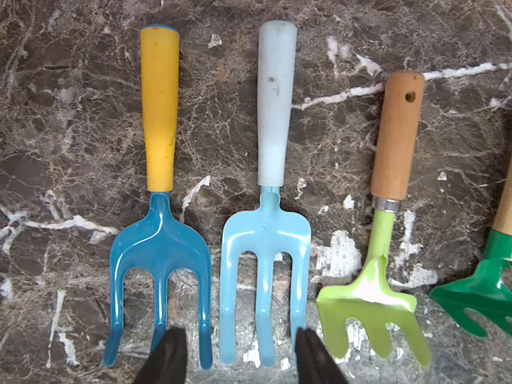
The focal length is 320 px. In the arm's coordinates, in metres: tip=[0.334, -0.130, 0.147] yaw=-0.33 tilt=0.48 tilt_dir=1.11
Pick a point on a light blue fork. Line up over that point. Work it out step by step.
Light blue fork: pixel (264, 231)
Going straight down, the gripper lands at: (227, 245)
Error right in the image ~ 0.026 m
Error up in the image ~ 0.009 m
Image right, in the arm's axes = (cos(yaw), sin(yaw)) = (cos(-0.33), sin(-0.33)) = (0.946, -0.324)
Image up, in the arm's axes = (-sin(yaw), cos(yaw)) = (0.324, 0.946)
Move = error right * image right + error up * image up = 0.026 * (0.946, -0.324) + 0.009 * (0.324, 0.946) = (0.028, 0.000) m
Goal = tip + move = (0.334, -0.130) + (0.028, 0.000) = (0.362, -0.130) m
Distance to move = sqrt(0.028**2 + 0.000**2) = 0.028 m
Lined up already (within 0.02 m)? 0.028 >= 0.02, so no
